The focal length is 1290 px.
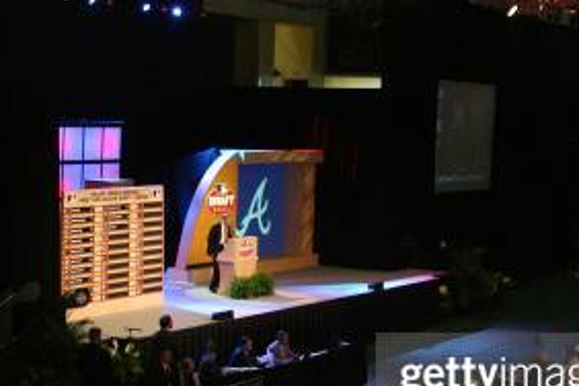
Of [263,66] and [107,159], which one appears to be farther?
[263,66]

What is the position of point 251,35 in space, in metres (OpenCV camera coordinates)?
(-0.81, -3.33, 27.65)

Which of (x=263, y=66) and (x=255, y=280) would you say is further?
(x=263, y=66)

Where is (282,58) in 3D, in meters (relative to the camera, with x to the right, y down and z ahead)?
(-0.17, -3.05, 29.60)

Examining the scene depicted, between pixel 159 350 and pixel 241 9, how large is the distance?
1464cm

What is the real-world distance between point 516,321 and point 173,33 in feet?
25.6

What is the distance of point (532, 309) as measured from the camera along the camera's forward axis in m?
23.1

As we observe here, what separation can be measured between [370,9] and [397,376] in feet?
34.2

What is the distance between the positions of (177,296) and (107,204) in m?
1.99

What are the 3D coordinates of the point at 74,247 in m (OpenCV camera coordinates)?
(-3.01, 0.76, 18.05)

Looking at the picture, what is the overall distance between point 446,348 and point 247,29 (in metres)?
10.6

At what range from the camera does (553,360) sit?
15241 mm

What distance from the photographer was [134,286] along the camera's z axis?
19084 mm

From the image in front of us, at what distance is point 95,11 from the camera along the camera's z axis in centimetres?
2081

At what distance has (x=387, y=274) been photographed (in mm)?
23436

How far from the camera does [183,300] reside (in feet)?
63.3

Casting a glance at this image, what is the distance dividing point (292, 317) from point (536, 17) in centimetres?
1158

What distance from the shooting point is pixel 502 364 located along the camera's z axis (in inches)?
586

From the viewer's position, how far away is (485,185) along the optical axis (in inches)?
1001

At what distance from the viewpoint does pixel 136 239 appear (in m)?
19.1
